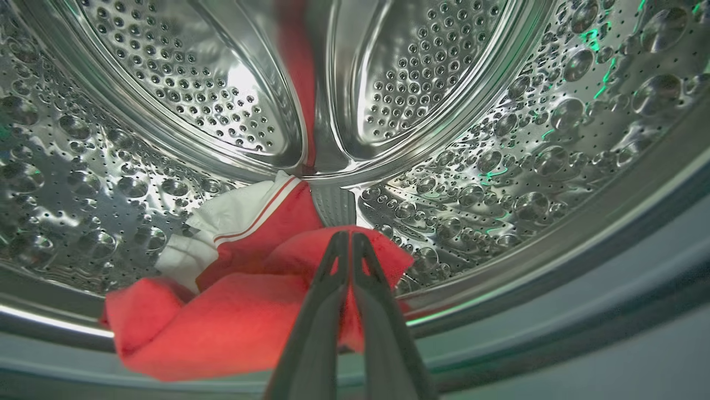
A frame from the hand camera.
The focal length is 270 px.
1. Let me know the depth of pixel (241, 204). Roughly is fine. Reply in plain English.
From where the picture was taken, pixel (241, 204) is about 29cm away.
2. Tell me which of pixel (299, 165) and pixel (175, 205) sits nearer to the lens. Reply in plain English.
Comparing pixel (299, 165) and pixel (175, 205), the smaller distance from the camera belongs to pixel (175, 205).
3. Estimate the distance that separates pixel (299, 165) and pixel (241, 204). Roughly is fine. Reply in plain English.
The real-world distance between pixel (299, 165) and pixel (241, 204) is approximately 9cm.
